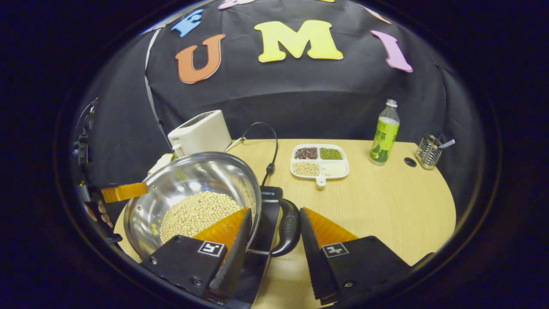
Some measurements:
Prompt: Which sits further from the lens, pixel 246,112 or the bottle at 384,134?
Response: Pixel 246,112.

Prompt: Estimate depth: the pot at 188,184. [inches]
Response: 9.5 inches.

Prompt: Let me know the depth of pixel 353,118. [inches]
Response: 20.6 inches.

